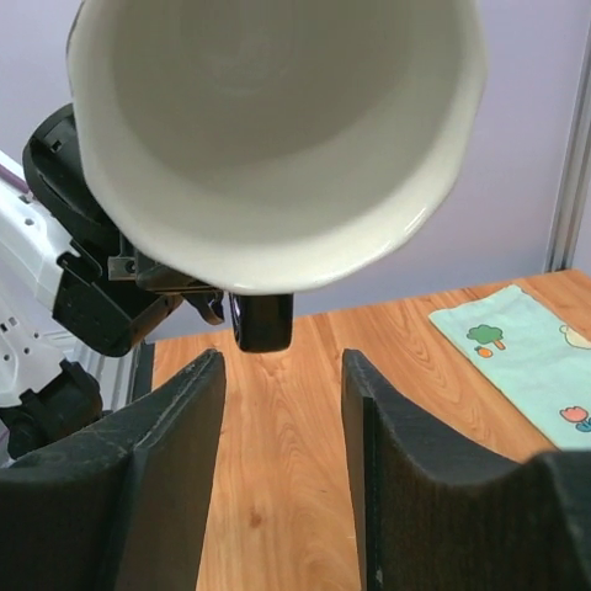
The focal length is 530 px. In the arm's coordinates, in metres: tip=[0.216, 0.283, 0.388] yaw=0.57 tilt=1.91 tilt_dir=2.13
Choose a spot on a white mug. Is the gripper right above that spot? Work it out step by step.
White mug: pixel (276, 111)
Spot straight below the gripper: (282, 361)
Error right in the image ≈ 0.001 m
Error up in the image ≈ 0.021 m
Image right, in the arm's axes = (cos(yaw), sin(yaw)) = (cos(0.57), sin(0.57)) = (0.842, 0.540)
Image up, in the arm's axes = (-sin(yaw), cos(yaw)) = (-0.540, 0.842)
Move = error right × image right + error up × image up = 0.001 × (0.842, 0.540) + 0.021 × (-0.540, 0.842) = (-0.010, 0.018) m
New position = tip + move = (0.216, 0.283) + (-0.010, 0.018) = (0.206, 0.301) m
Distance to move = √((-0.010)² + 0.018²) = 0.021 m
Lined up (within 0.02 m)? 0.021 ≥ 0.02, so no
